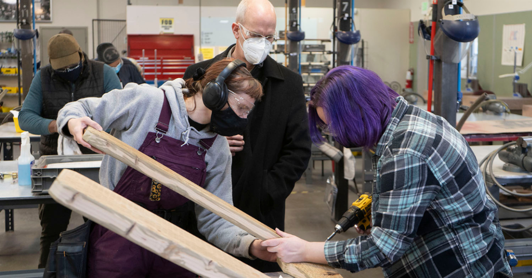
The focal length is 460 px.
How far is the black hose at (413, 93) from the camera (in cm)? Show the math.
Endpoints: (401, 93), (426, 100)
True size: about 34.5 cm
Size in the image = sqrt((426 - 401)^2 + (100 - 93)^2) = 26 px
Depth = focal length * true size / size in the image = 460 * 34.5 / 26 = 610.4 cm
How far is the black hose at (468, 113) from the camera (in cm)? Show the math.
Endpoints: (486, 93), (456, 129)
True size: about 34.5 cm
Size in the image = sqrt((486 - 456)^2 + (129 - 93)^2) = 47 px
Depth = focal length * true size / size in the image = 460 * 34.5 / 47 = 337.7 cm
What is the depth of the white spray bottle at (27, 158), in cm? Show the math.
Endpoints: (26, 131), (26, 185)
True size: about 27.9 cm
Size in the image = 185 - 131 = 54 px
Depth = focal length * true size / size in the image = 460 * 27.9 / 54 = 237.7 cm
